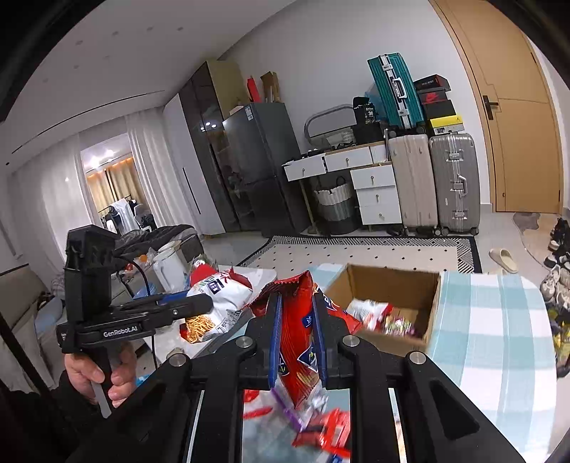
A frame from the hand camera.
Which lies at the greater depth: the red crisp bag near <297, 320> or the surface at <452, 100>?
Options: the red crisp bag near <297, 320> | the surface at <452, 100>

the surface at <452, 100>

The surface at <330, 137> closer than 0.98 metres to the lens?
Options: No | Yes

No

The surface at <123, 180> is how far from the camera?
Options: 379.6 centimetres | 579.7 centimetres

379.6 centimetres

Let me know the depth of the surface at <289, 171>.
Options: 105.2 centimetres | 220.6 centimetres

220.6 centimetres

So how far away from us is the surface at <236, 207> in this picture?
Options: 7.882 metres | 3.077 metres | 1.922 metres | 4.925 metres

3.077 metres

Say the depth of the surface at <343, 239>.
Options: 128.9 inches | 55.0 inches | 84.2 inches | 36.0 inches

84.2 inches

